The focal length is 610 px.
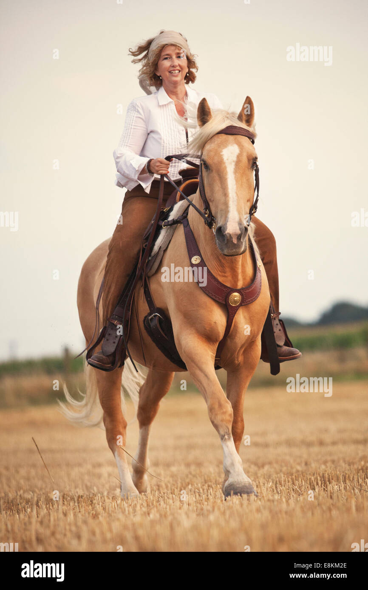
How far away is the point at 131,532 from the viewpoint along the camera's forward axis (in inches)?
132

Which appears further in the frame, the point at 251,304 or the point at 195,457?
the point at 195,457

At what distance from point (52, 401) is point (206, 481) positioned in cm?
1811

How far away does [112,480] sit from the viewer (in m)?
8.36

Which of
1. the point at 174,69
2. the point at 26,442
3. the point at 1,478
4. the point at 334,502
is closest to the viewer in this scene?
the point at 334,502

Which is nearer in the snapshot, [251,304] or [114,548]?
[114,548]

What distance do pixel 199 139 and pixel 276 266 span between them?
1.82 m

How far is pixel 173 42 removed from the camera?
5.80 metres

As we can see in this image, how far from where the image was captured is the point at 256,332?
5.05 meters

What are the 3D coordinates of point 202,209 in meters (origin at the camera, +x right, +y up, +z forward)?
(0.14, 0.66, 4.76)

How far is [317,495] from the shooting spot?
14.5ft

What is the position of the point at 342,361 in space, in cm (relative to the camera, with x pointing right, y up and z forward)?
(696, -291, 2686)

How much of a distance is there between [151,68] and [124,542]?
176 inches

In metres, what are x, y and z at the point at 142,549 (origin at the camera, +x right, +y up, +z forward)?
(-0.21, -1.28, 3.07)

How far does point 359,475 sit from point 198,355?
2643mm

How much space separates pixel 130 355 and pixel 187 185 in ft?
5.59

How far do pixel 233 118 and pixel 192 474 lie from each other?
16.3 feet

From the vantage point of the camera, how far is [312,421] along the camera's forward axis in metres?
14.8

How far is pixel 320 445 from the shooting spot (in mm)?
10312

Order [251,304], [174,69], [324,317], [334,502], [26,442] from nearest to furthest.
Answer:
[334,502], [251,304], [174,69], [26,442], [324,317]

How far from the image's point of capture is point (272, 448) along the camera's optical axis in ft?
35.0

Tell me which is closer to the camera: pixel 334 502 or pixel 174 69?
pixel 334 502

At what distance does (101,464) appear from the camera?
1079 cm
